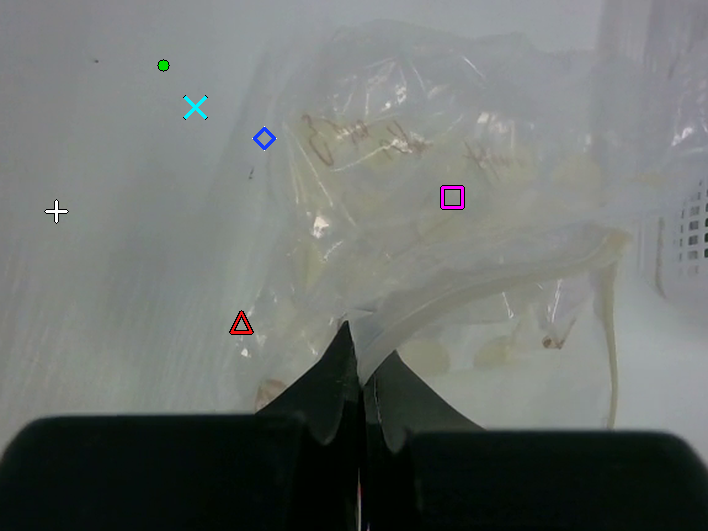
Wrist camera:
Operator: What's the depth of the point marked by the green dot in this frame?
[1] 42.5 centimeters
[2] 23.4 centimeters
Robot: 2
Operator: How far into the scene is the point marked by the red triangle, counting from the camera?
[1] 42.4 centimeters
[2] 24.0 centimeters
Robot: 2
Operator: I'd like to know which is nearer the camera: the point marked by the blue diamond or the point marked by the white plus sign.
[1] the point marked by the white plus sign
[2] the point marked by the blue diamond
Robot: 1
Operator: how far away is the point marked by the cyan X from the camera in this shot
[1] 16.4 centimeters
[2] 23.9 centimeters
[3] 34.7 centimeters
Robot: 2
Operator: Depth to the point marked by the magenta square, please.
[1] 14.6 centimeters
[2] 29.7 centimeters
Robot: 2
